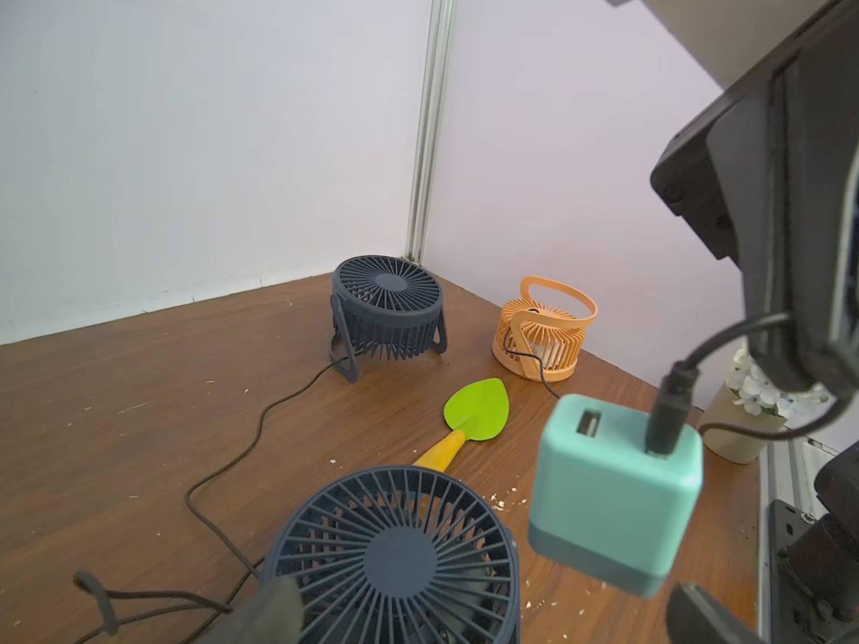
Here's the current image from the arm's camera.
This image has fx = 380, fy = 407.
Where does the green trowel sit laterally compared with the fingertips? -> left: 0.1 cm
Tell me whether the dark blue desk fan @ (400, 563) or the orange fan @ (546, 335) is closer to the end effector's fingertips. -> the dark blue desk fan
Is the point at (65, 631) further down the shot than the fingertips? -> yes
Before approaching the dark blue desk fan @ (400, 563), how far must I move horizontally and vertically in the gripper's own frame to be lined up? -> left: 4.0 cm, down: 8.4 cm
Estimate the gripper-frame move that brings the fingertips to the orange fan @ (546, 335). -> right: 9.0 cm, down: 10.8 cm, forward: 41.2 cm
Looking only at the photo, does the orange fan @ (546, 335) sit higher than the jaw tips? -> yes
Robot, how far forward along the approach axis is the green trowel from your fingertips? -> about 31.6 cm
